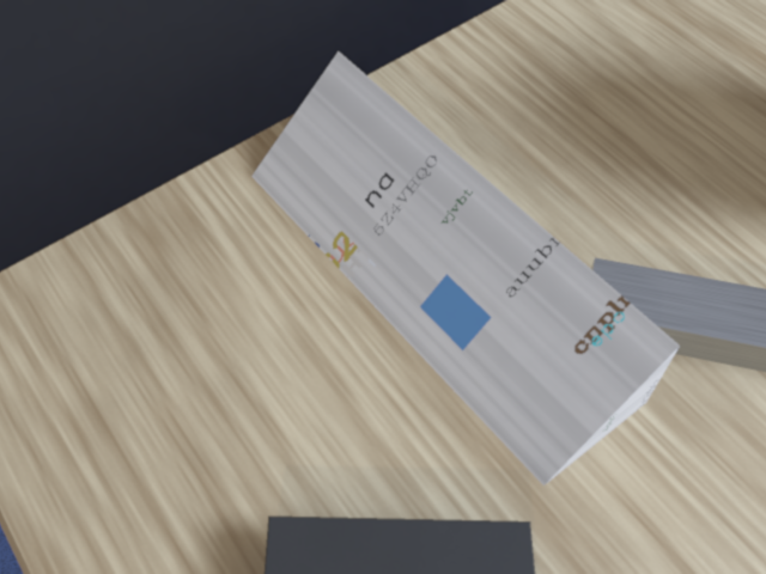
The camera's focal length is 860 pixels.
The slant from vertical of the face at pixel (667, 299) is 90°.
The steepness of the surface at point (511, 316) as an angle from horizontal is 40°.
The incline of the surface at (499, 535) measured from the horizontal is 0°.
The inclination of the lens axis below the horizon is 57°.
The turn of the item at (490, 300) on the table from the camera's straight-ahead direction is 39°.
